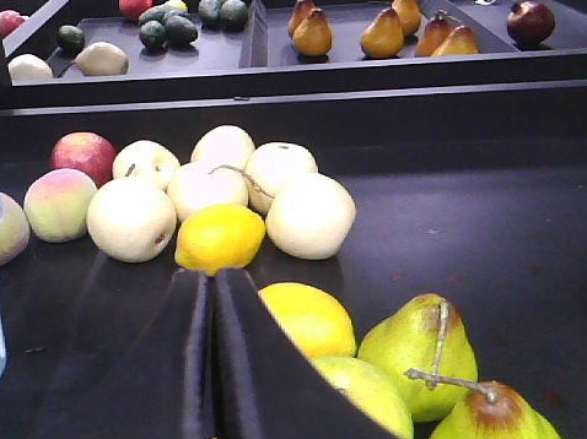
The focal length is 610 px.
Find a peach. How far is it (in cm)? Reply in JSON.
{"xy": [57, 199], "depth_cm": 61.7}
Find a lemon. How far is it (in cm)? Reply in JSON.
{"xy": [221, 236], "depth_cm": 54.3}
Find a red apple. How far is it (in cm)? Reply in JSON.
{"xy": [136, 0], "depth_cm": 146.1}
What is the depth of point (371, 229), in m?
0.62
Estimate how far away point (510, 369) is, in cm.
44.8
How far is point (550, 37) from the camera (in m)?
1.17
